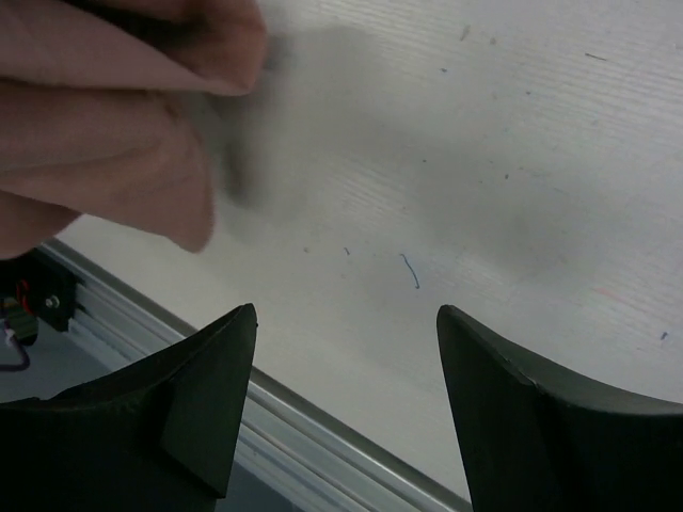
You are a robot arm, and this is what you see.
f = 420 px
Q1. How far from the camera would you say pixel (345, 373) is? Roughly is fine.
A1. The estimated depth of pixel (345, 373) from the camera is 0.30 m.

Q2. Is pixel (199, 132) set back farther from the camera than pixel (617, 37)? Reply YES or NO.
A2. YES

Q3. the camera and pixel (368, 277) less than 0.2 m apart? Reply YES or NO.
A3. NO

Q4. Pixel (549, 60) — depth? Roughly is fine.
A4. Measured from the camera, pixel (549, 60) is 0.20 m away.

